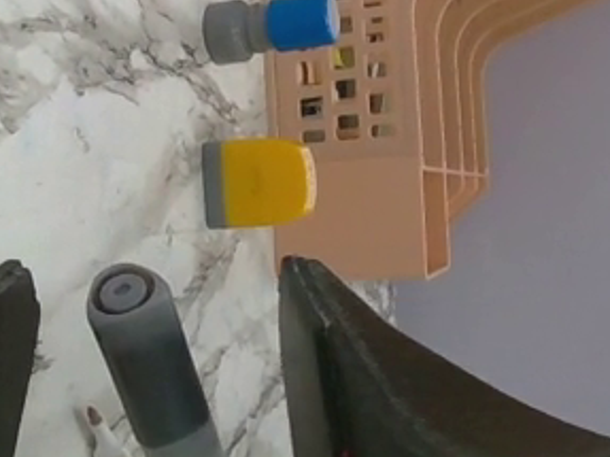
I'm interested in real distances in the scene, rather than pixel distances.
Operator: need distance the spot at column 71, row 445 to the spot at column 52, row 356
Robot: About 3.5 cm.
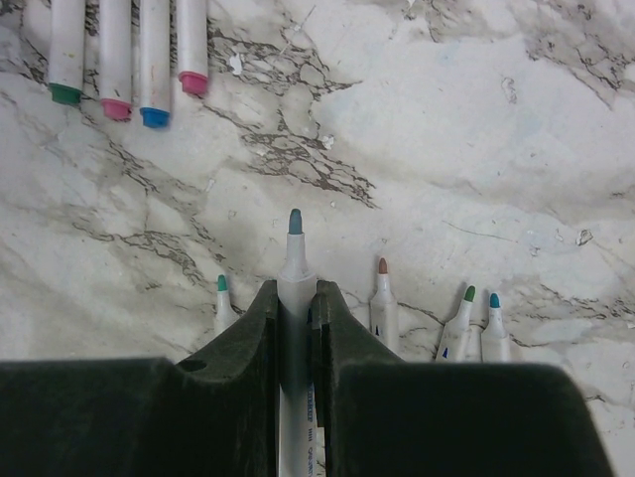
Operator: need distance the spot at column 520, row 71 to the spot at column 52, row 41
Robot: About 21.1 cm.
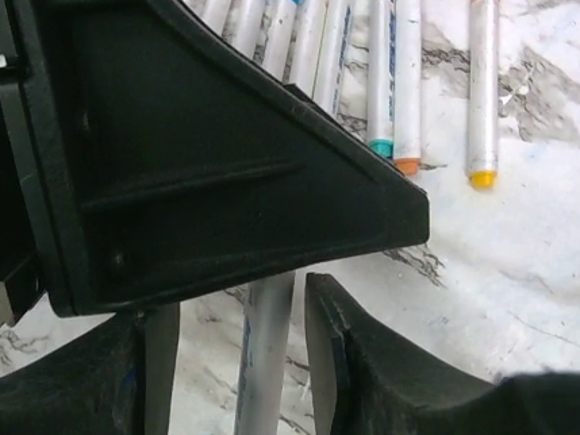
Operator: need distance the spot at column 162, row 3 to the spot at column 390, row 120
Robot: About 17.6 cm.
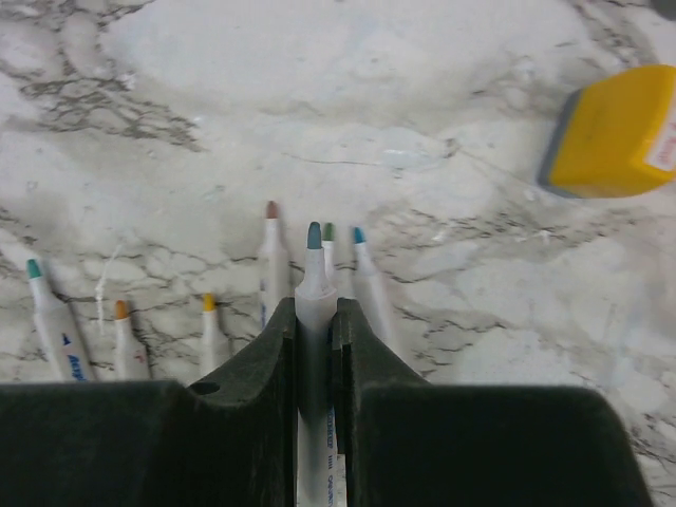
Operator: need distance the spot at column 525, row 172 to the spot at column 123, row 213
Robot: About 16.9 cm.
